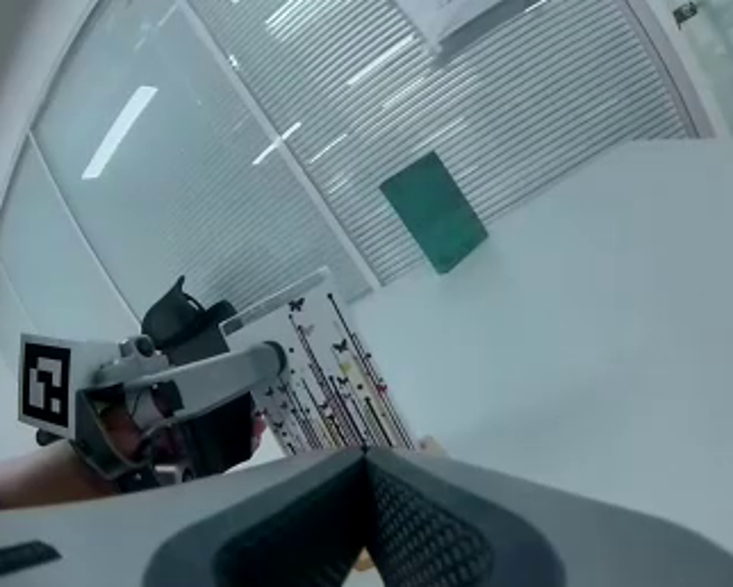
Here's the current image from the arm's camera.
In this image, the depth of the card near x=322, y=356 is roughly 224 mm.
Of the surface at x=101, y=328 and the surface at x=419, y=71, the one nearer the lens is the surface at x=419, y=71.
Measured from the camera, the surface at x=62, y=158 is 1280 mm away.
